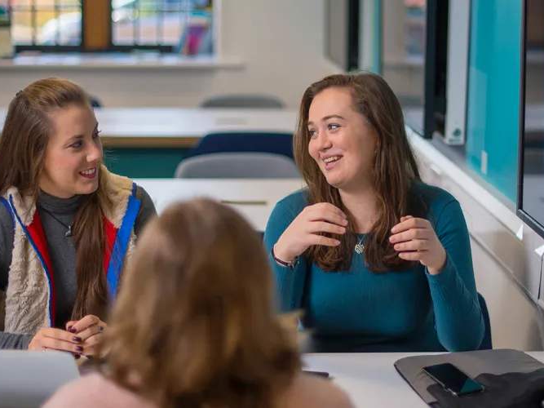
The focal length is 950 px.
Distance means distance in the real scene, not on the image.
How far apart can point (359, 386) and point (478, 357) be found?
0.86ft

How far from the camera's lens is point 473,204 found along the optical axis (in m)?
2.64

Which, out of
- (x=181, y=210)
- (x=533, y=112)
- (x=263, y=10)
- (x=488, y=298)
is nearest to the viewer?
(x=181, y=210)

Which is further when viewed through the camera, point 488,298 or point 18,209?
point 488,298

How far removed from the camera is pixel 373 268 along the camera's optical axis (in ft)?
6.76

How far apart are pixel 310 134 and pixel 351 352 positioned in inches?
19.7

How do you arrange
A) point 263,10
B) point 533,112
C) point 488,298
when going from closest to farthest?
point 533,112, point 488,298, point 263,10

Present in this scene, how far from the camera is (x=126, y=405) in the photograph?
1.03m

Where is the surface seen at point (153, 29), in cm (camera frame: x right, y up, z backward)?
(-93, 137, -751)

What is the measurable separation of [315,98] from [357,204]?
0.85ft

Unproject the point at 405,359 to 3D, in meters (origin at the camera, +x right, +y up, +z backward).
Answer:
(0.26, -0.30, -1.86)

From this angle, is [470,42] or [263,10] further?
[263,10]

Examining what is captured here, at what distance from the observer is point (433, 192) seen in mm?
2141

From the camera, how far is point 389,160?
208cm

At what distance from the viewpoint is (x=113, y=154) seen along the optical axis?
4688 millimetres

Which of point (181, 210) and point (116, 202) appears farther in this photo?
point (116, 202)

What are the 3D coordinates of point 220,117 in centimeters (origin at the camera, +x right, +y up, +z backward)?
(-29, 49, -542)

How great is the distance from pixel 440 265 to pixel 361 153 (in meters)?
0.32

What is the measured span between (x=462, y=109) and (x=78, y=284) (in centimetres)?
139

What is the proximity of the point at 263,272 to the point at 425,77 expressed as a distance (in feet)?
7.17

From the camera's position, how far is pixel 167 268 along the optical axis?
0.92 metres

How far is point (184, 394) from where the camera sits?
92cm

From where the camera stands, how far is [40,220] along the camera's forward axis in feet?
7.07
